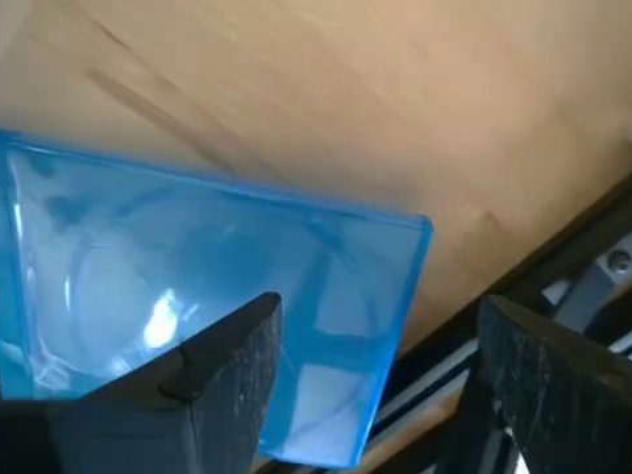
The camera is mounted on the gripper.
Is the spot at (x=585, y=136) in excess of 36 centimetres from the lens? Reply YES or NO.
NO.
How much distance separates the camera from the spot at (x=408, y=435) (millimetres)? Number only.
214
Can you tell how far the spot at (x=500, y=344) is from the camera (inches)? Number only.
3.7
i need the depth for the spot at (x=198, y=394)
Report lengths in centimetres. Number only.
6.0
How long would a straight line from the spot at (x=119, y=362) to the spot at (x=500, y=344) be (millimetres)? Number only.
145
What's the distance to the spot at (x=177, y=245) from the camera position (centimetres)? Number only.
15.6
